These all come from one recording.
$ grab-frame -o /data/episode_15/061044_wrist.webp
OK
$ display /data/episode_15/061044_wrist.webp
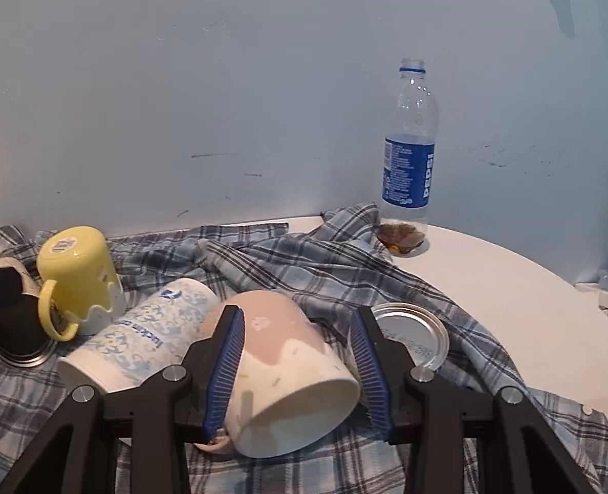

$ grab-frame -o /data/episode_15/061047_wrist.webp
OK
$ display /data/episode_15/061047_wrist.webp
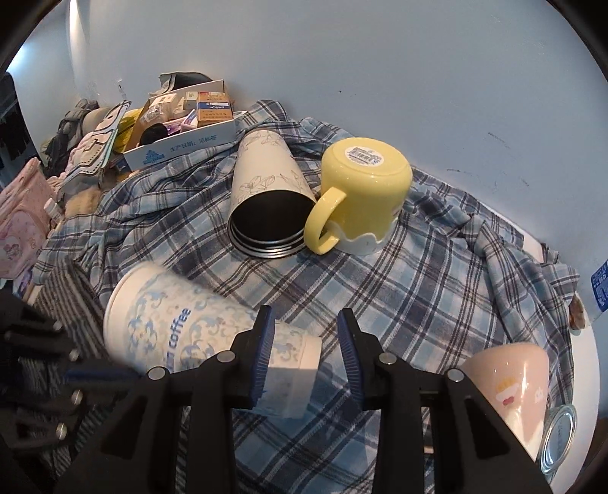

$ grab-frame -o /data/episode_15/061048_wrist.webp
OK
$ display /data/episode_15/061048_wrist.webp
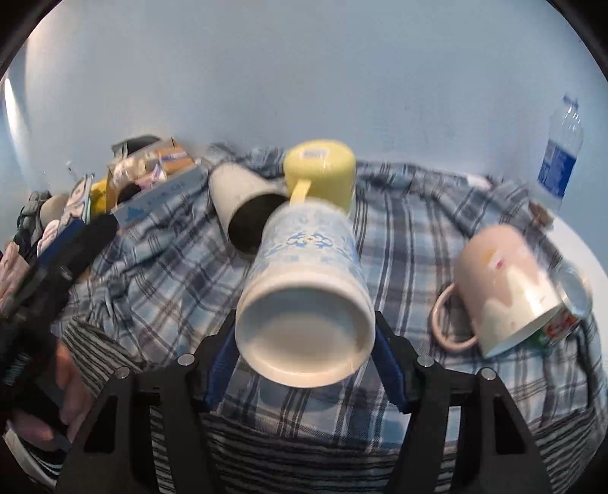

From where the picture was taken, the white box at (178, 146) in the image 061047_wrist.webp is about 29 centimeters away.
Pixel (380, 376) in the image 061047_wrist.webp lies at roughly 8 centimeters from the camera.
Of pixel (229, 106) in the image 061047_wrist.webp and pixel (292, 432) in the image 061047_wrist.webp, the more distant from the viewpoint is pixel (229, 106) in the image 061047_wrist.webp.
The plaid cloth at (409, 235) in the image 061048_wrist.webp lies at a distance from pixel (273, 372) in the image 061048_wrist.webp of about 24 centimeters.
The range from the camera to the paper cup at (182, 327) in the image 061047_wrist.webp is 11 centimeters.
